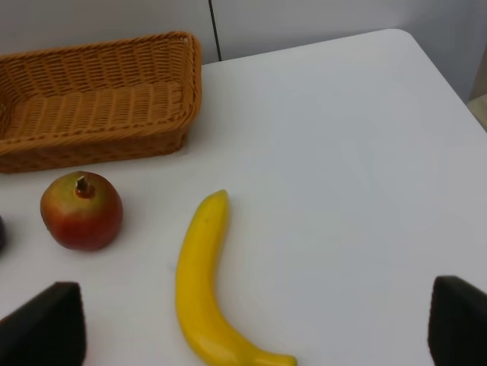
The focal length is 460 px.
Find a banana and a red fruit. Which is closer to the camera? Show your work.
Banana: pixel (218, 345), depth ≈ 35.3 cm
Red fruit: pixel (81, 210), depth ≈ 41.1 cm
Compare the depths: 35.3 < 41.1
Closer to the camera: banana
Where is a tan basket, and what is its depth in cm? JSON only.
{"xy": [119, 99], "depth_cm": 62.1}
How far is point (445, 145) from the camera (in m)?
0.498
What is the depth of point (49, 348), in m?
0.101
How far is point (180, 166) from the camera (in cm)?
52.4
